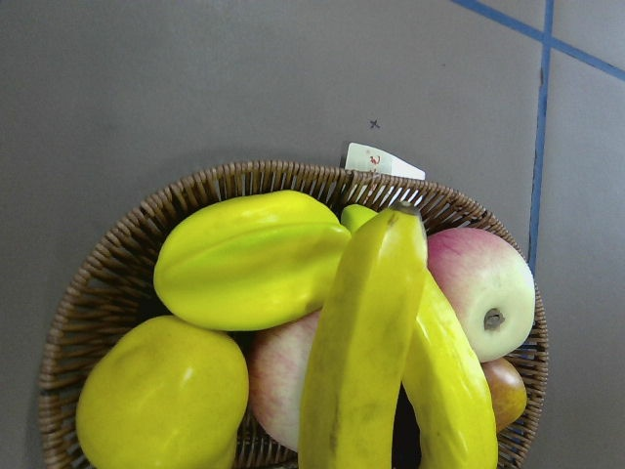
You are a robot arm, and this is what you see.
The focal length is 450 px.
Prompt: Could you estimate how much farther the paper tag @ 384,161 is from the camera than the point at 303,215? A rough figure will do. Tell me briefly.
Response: About 7cm further away.

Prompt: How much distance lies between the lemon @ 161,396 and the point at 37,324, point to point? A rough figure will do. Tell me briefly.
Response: It comes to 10cm.

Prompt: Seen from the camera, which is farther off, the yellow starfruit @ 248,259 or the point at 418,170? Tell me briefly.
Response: It's the point at 418,170.

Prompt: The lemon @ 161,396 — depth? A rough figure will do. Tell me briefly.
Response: About 19cm from the camera.

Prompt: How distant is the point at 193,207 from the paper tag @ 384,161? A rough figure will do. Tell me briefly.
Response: Approximately 14cm.

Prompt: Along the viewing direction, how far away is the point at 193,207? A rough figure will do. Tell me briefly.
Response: I'd say 24cm.

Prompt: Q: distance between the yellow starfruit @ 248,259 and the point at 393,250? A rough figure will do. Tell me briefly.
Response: Around 7cm, point to point.

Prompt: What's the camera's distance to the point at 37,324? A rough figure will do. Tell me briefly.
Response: The depth is 24cm.

